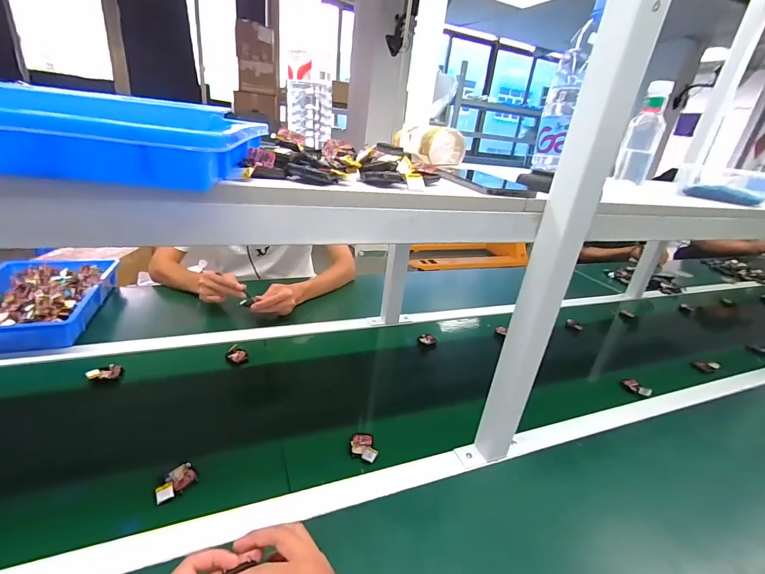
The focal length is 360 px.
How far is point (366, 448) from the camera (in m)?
0.57
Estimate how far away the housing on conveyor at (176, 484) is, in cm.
49.3
